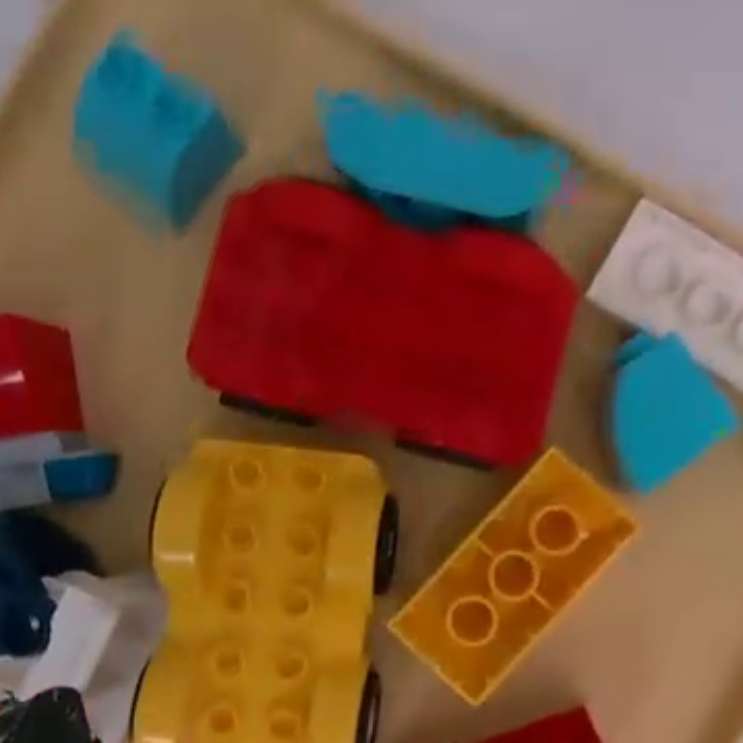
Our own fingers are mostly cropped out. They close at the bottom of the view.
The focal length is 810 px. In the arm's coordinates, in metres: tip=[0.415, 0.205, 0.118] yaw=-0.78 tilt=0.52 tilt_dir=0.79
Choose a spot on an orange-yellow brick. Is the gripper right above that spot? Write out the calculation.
Orange-yellow brick: pixel (514, 576)
Going straight down, the gripper lands at: (481, 605)
Error right in the picture ≈ 0.009 m
Error up in the picture ≈ 0.008 m
Picture right, in the arm's axes = (cos(yaw), sin(yaw)) = (cos(-0.78), sin(-0.78)) = (0.711, -0.703)
Picture up, in the arm's axes = (-sin(yaw), cos(yaw)) = (0.703, 0.711)
Move = error right * picture right + error up * picture up = 0.009 * (0.711, -0.703) + 0.008 * (0.703, 0.711) = (0.012, -0.001) m
Goal = tip + move = (0.415, 0.205) + (0.012, -0.001) = (0.427, 0.204) m
Length of the move = sqrt(0.012^2 + (-0.001)^2) = 0.012 m
Lined up (within 0.02 m)? 0.012 < 0.02, so yes
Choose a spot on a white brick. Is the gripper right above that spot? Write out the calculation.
White brick: pixel (712, 305)
Going straight down, the gripper lands at: (481, 605)
Error right in the picture ≈ 0.066 m
Error up in the picture ≈ 0.082 m
Picture right, in the arm's axes = (cos(yaw), sin(yaw)) = (cos(-0.78), sin(-0.78)) = (0.711, -0.703)
Picture up, in the arm's axes = (-sin(yaw), cos(yaw)) = (0.703, 0.711)
Move = error right * picture right + error up * picture up = 0.066 * (0.711, -0.703) + 0.082 * (0.703, 0.711) = (0.105, 0.012) m
Goal = tip + move = (0.415, 0.205) + (0.105, 0.012) = (0.520, 0.217) m
Length of the move = sqrt(0.105^2 + 0.012^2) = 0.106 m
Lined up (within 0.02 m)? 0.106 >= 0.02, so no
